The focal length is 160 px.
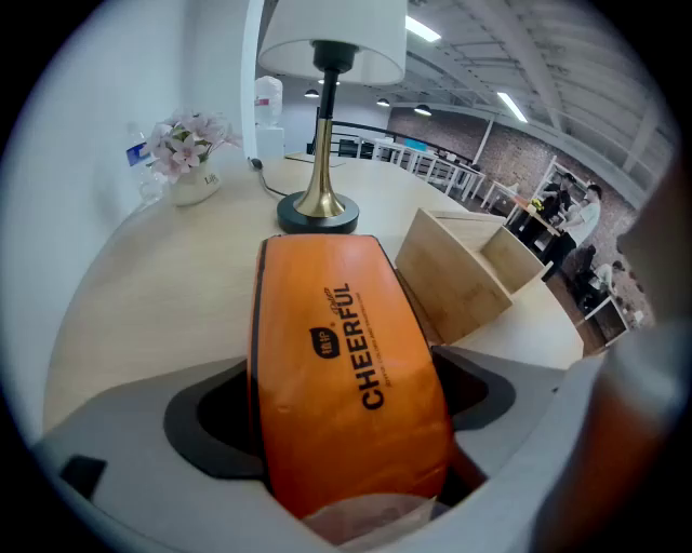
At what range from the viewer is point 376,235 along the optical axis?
235 millimetres

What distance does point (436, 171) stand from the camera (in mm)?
3308

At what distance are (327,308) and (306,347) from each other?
2.2 cm

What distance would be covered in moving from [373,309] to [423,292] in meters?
0.10

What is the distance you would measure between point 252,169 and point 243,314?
475 millimetres

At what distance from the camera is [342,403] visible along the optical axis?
0.06 meters

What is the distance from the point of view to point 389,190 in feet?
1.30

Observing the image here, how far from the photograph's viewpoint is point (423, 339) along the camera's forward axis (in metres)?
0.08

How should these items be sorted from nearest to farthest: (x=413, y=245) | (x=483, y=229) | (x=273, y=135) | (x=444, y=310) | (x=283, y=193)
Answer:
(x=444, y=310) → (x=413, y=245) → (x=483, y=229) → (x=283, y=193) → (x=273, y=135)

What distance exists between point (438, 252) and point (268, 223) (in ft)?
0.72

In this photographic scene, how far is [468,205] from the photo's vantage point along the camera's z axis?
307.9 centimetres

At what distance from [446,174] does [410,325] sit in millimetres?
4940

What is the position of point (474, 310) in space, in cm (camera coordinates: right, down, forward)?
(9.7, 2.7, 10.6)

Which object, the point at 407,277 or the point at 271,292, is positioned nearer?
the point at 271,292

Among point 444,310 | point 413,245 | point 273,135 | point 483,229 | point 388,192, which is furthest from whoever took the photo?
point 273,135

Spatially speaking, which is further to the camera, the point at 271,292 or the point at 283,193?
the point at 283,193

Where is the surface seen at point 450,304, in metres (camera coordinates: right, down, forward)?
(0.090, 0.024, 0.128)

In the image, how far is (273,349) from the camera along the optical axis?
71 millimetres

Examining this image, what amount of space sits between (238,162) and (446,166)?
4.64 metres

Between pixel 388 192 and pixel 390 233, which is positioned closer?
pixel 390 233

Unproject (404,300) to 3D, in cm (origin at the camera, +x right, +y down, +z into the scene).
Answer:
(3.4, 1.5, 9.3)

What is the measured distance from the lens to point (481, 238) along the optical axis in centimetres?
21.9

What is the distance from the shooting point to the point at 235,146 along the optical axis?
1.950ft
